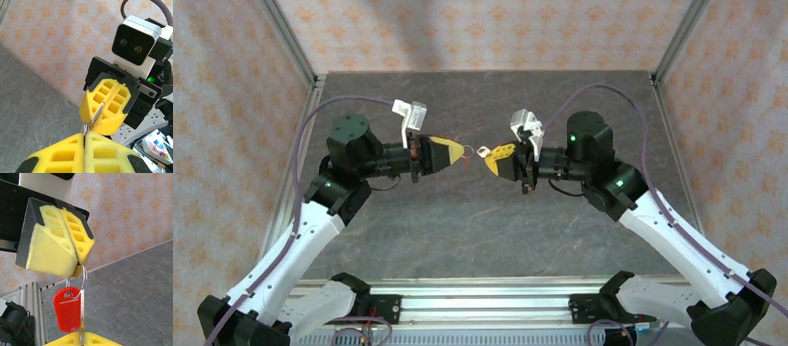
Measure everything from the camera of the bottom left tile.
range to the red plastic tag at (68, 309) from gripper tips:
2.3 centimeters
